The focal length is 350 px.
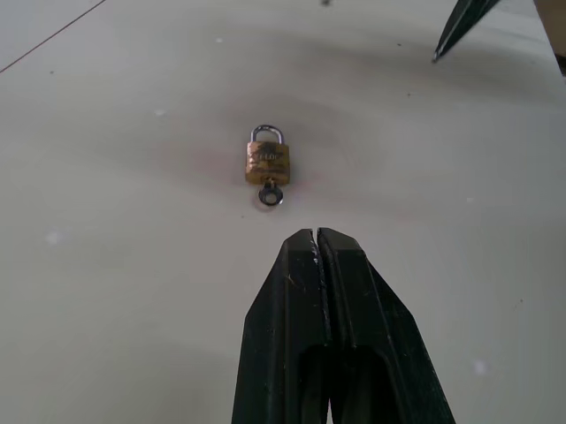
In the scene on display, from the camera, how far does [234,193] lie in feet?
0.55

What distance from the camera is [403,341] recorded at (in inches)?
2.43

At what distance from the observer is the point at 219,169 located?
17.4cm

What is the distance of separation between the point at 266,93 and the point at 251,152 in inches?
2.16

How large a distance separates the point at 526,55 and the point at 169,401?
37.5 cm

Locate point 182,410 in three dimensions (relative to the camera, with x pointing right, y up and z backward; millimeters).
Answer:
(-27, -53, -93)

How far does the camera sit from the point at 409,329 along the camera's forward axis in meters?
0.06

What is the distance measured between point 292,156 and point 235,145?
3.1 centimetres

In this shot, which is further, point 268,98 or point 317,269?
point 268,98

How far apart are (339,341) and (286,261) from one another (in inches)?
0.81

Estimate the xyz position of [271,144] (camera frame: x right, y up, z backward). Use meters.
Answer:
(-0.006, 0.036, -0.184)

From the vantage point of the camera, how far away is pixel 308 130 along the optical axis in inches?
7.90

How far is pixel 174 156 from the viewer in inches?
6.82

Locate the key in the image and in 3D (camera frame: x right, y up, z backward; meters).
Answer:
(271, 195), at (-0.005, 0.009, -0.169)

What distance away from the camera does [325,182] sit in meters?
0.18

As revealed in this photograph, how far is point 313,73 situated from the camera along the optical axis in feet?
0.77

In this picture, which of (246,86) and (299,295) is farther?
(246,86)

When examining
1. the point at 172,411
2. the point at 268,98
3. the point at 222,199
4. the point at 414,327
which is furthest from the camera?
the point at 268,98
